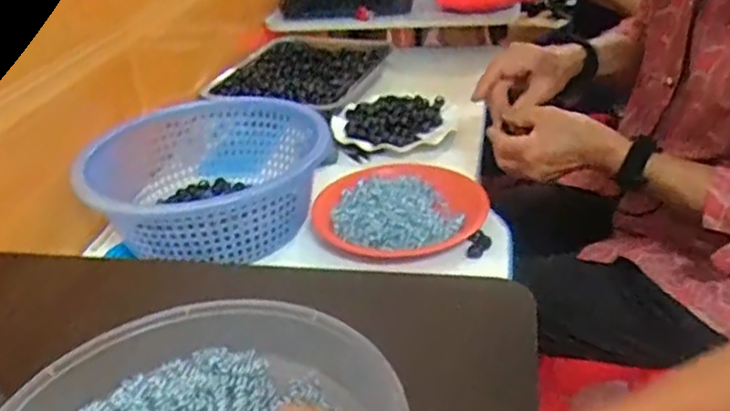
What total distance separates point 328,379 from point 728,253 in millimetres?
472

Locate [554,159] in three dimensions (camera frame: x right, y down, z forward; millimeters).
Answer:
(206, -50, 733)

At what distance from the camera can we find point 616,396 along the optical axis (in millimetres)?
1309

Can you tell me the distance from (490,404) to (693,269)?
0.349m

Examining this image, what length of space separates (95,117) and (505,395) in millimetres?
648

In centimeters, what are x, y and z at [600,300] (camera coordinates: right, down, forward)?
(27.8, 11.2, 79.2)

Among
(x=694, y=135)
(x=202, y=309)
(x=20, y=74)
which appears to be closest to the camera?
(x=202, y=309)

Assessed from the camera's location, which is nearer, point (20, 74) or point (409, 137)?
point (20, 74)

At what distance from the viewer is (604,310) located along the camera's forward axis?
788 mm

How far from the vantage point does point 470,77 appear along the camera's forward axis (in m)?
1.148

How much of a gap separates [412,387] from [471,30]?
917mm

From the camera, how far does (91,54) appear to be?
33.88 inches

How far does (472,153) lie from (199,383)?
0.580 metres

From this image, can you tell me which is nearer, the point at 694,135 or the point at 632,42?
the point at 694,135

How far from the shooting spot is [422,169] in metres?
0.856

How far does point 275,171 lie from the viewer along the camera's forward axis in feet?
2.980

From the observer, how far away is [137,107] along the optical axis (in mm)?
917

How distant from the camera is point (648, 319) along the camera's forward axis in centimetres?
76.1

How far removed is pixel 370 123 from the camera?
0.983 meters

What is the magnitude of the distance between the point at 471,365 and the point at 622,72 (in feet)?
1.822

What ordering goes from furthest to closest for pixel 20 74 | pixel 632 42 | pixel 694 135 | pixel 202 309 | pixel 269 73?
1. pixel 269 73
2. pixel 632 42
3. pixel 20 74
4. pixel 694 135
5. pixel 202 309

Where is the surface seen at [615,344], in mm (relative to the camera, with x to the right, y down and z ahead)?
(294, 163, 790)

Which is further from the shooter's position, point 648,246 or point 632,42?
point 632,42
